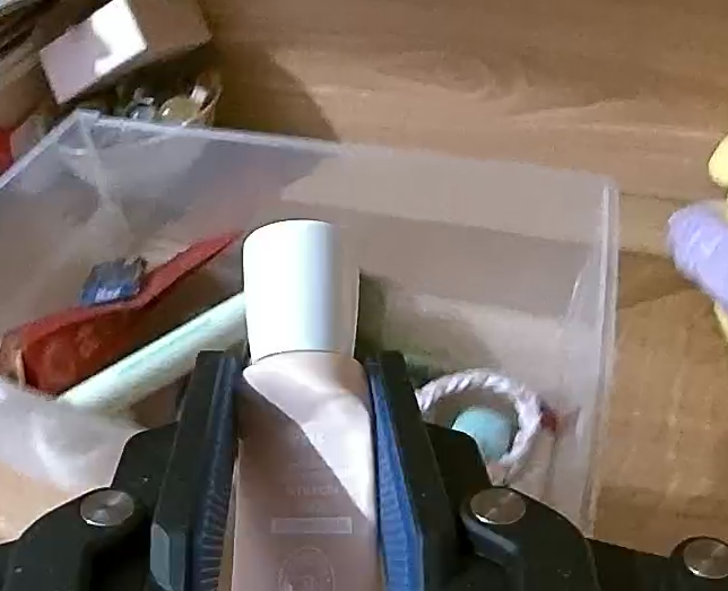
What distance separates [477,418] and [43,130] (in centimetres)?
29.7

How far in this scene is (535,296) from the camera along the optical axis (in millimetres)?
312

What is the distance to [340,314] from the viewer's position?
12.4 cm

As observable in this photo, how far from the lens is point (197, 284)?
1.113 ft

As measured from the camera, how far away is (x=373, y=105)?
396 mm

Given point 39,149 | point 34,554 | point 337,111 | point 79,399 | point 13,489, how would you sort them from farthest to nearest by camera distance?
point 337,111, point 39,149, point 13,489, point 79,399, point 34,554

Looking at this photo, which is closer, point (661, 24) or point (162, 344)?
point (162, 344)

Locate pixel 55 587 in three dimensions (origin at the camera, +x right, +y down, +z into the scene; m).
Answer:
(-0.032, 0.033, 0.066)

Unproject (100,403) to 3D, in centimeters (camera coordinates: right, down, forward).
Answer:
(-9.4, 4.1, 23.9)

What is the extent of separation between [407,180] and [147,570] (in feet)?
0.769

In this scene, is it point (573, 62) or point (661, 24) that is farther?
point (573, 62)

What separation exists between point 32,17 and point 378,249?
23.5 cm

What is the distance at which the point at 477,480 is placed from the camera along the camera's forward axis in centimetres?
9.4

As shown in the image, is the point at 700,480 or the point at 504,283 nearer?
the point at 700,480

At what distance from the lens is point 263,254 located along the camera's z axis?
0.126m

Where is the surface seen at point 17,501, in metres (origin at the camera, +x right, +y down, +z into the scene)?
(-0.138, 0.088, 0.252)

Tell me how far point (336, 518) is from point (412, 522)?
0.89 inches

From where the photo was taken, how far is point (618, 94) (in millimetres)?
344

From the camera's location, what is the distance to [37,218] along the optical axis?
304mm

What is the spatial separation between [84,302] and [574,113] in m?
0.269

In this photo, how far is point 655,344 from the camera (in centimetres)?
30.1

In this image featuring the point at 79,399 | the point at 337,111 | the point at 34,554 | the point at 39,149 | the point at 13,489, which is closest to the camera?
the point at 34,554

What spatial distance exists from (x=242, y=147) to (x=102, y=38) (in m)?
0.114
